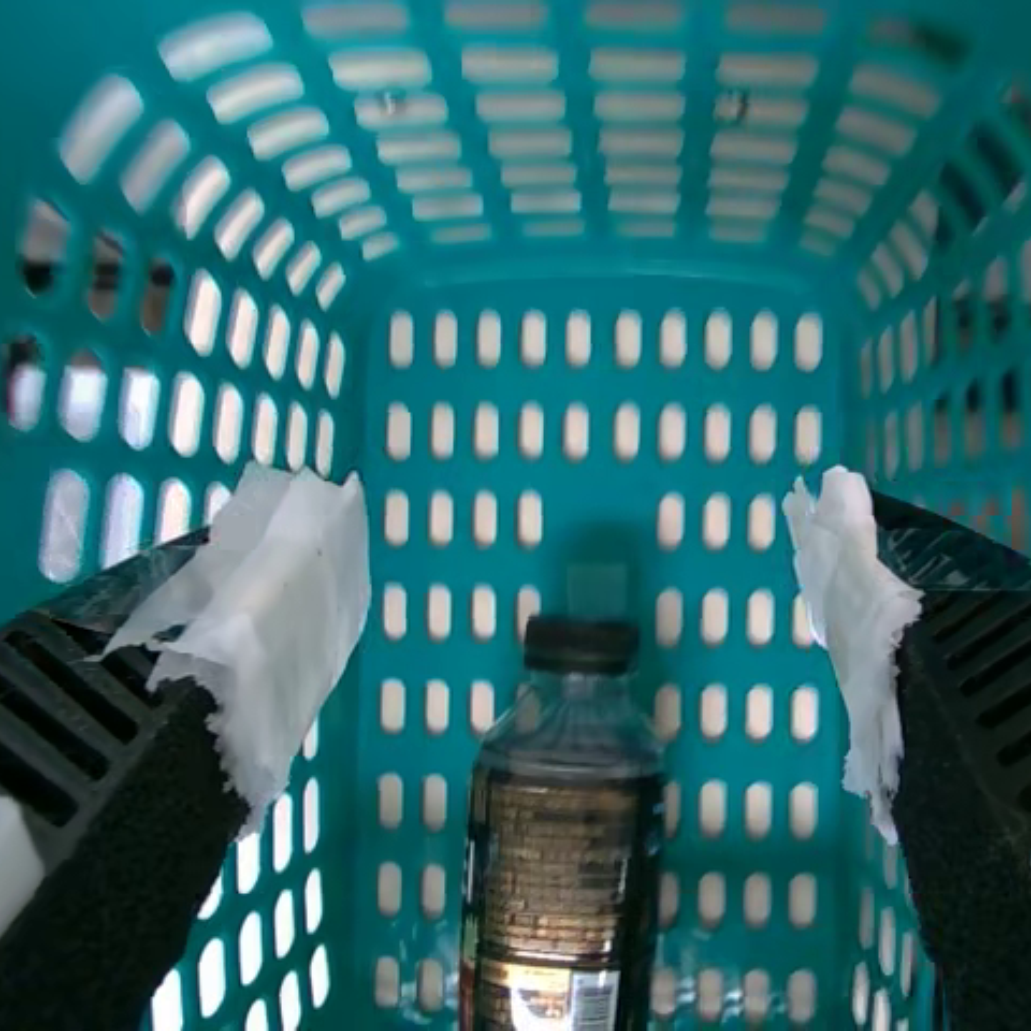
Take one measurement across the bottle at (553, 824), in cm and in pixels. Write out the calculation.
Physical span ≈ 6.2 cm
Edge pixels: (468, 819), (659, 832)
Apparent span = sqrt((659 - 468)^2 + (832 - 819)^2) = 191 px
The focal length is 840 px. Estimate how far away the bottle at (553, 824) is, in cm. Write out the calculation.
Distance = focal length * physical span / apparent span = 840 * 6.2 / 191 = 27.3 cm
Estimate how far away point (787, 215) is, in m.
0.29
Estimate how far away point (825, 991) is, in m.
0.32
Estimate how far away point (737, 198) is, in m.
0.28
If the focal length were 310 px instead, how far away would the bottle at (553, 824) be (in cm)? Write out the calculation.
Distance = focal length * physical span / apparent span = 310 * 6.2 / 191 = 10.1 cm
